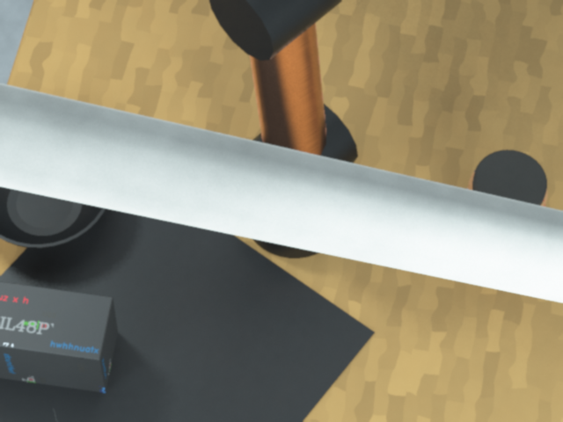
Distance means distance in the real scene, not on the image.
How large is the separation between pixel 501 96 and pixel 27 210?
0.48 m

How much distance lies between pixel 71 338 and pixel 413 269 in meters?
0.68

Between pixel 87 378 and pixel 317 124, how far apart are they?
12.07 inches

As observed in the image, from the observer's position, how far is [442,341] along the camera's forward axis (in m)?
1.64

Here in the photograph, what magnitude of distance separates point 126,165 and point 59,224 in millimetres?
849

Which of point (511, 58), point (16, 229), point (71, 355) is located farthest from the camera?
point (511, 58)

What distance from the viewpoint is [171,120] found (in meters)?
1.74

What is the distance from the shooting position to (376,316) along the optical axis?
64.78 inches

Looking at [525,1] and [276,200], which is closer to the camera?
[276,200]

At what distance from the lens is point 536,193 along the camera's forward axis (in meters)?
1.58

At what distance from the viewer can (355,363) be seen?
5.323 feet

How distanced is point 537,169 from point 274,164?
0.76m

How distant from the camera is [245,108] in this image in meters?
1.75

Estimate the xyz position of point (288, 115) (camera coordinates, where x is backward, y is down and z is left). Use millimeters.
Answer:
(-1500, -81, -6)

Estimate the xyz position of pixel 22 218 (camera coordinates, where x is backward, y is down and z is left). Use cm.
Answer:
(-168.1, 0.7, 24.6)

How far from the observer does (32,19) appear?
1796 mm

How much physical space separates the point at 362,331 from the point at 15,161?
2.772 ft

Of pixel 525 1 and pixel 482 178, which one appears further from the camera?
pixel 525 1

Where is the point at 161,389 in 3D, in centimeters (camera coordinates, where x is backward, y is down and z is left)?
(-160.6, 16.1, 10.9)

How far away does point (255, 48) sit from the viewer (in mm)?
1410

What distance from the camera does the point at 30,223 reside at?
5.507ft

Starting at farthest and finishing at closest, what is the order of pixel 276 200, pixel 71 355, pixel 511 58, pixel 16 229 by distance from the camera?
1. pixel 511 58
2. pixel 16 229
3. pixel 71 355
4. pixel 276 200

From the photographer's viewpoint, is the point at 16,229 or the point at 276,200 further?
the point at 16,229
